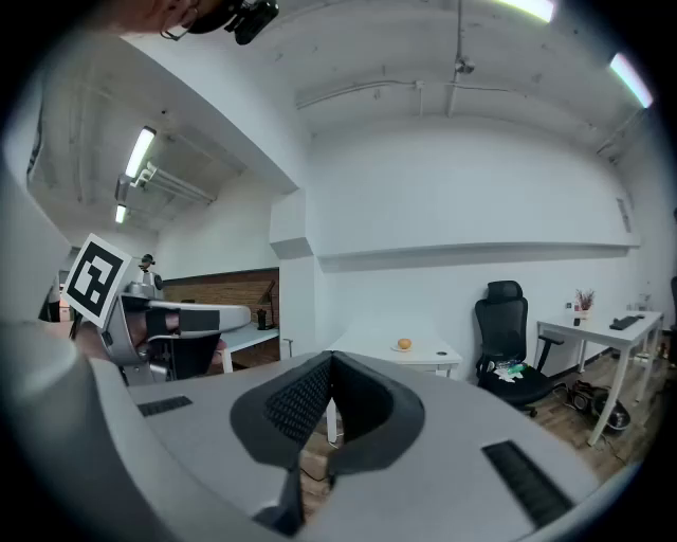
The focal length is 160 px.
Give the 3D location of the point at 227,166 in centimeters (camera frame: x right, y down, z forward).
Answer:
(-177.1, -169.4, 201.1)

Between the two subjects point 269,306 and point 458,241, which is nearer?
point 458,241

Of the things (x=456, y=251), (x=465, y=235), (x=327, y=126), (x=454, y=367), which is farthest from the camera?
(x=327, y=126)

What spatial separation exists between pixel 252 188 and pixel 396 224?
194.9 centimetres

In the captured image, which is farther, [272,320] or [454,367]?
[272,320]

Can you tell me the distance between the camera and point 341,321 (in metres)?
1.480

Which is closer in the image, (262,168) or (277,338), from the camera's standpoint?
(262,168)

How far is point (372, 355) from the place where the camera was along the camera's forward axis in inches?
33.65

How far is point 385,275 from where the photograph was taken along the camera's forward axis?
1.392m

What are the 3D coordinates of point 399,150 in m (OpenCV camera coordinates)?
(0.617, -1.206, 1.318)

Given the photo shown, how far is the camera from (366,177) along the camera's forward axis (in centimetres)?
139.0

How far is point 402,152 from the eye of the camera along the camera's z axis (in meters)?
1.304

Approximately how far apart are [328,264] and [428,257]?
3.076ft

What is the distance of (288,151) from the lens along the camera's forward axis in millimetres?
1219

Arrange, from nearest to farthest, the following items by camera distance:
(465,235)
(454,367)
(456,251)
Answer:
(454,367) < (465,235) < (456,251)

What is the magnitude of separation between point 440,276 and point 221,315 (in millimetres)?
1491

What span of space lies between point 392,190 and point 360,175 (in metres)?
0.363

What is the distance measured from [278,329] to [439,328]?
1.542 metres

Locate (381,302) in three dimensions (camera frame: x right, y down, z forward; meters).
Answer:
(0.389, 0.274, 1.381)

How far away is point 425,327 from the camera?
1.235 meters

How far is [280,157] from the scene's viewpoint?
113.0 cm

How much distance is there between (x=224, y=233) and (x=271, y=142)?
154.5 centimetres

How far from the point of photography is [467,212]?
108.1cm
